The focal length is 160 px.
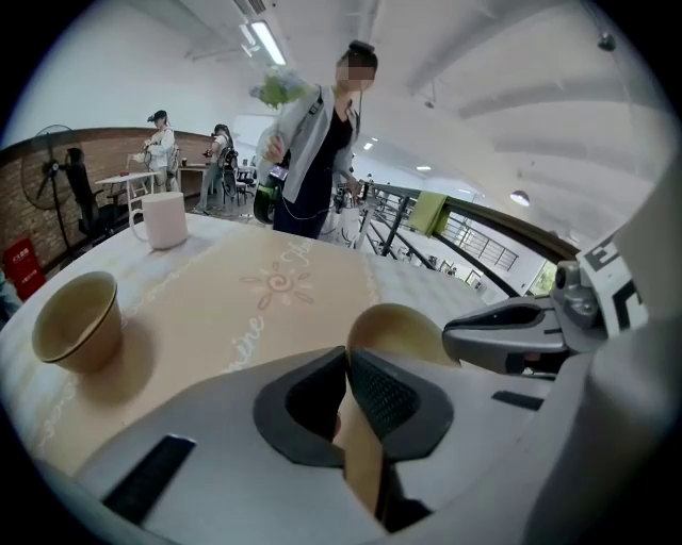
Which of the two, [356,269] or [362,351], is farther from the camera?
[356,269]

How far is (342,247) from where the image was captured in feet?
1.35

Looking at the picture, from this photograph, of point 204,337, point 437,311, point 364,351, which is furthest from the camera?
point 437,311

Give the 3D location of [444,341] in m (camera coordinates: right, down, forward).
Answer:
(0.096, 0.068, 0.130)

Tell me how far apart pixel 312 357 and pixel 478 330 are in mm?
131

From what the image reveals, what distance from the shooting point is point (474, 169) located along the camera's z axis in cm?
311.4

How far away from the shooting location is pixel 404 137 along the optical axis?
2985 mm

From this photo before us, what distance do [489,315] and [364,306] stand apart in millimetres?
163

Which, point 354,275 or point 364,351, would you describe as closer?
point 364,351

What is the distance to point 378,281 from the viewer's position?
0.31 m

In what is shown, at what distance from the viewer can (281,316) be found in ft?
0.60

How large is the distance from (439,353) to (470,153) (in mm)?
5160

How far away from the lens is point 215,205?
229.8 centimetres

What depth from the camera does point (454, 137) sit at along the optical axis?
275.3 cm

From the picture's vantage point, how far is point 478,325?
114 mm

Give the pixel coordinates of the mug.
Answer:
[161,218]

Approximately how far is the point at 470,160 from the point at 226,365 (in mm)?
5302

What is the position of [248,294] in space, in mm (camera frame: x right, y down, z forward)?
(-125, 32, 192)
